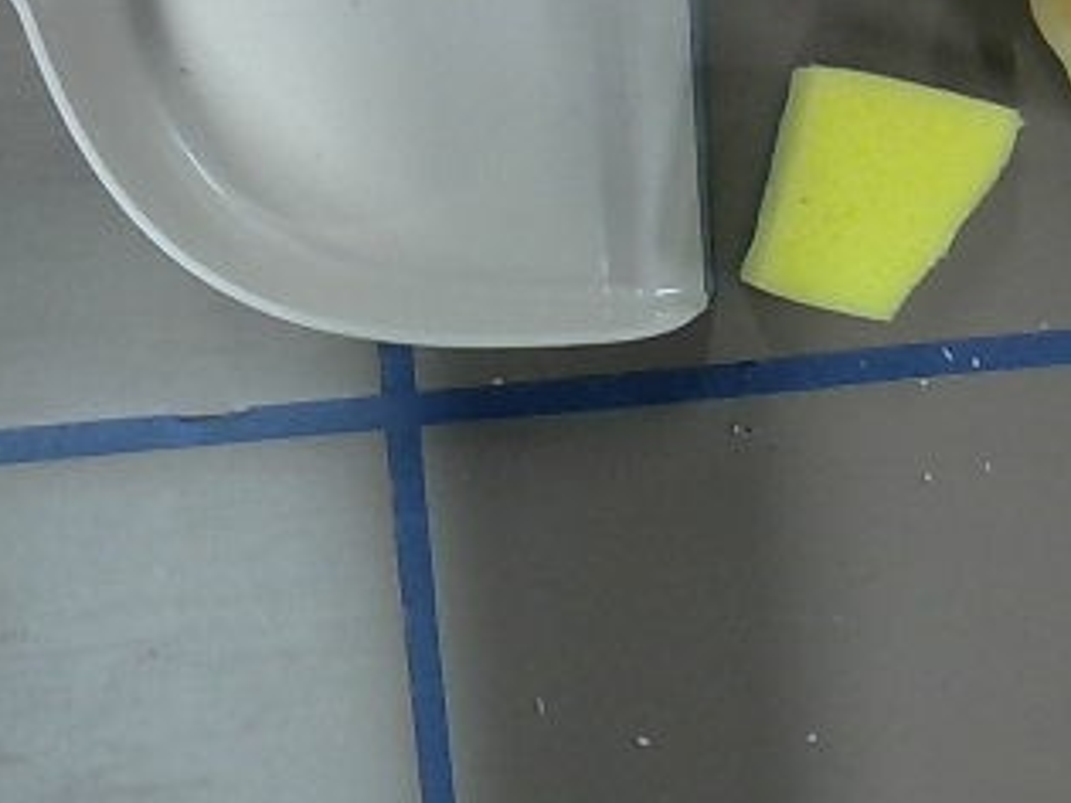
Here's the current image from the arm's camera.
**Question:** Would you need to add to the sponge's x-coordinate to reach the centre's x?
**Answer:** No

**Question:** Suppose the robot wants the sponge to leave its view as fast as possible. Should it rotate the camera right or left?
**Answer:** Left

